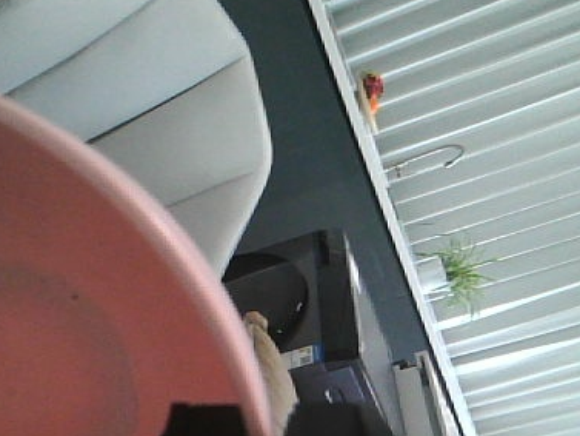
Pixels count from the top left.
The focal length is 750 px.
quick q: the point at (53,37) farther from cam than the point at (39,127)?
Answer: yes
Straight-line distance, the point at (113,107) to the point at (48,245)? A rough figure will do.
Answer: Close to 1.10 metres.
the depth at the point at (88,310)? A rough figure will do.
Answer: 0.15 metres or so.
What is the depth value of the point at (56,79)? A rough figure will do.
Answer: It's about 1.13 metres away.
